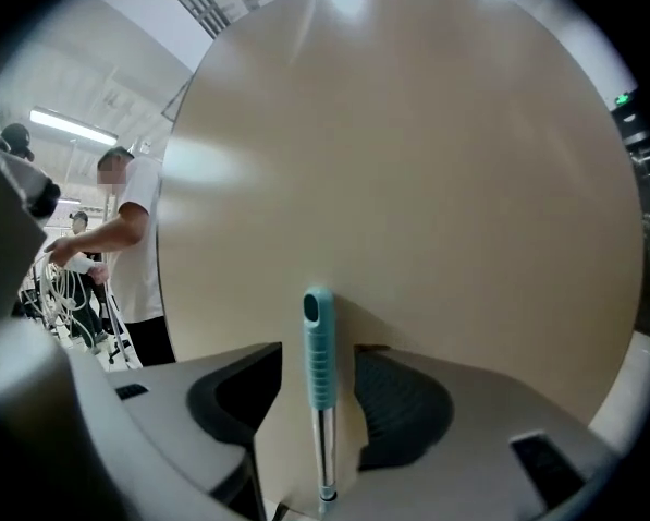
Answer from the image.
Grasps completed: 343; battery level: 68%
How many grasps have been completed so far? 343 grasps have been completed so far.
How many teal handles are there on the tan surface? There is one teal handle.
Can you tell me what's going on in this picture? A gripper with black pads is positioned around a teal-handled tool on a large tan surface, while a person in a white T-shirt handles some pale cables in the bright room behind.
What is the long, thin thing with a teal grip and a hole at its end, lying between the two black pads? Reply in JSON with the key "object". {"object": "a handled tool or utensil with a metallic shaft"}
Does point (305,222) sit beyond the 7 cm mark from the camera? yes
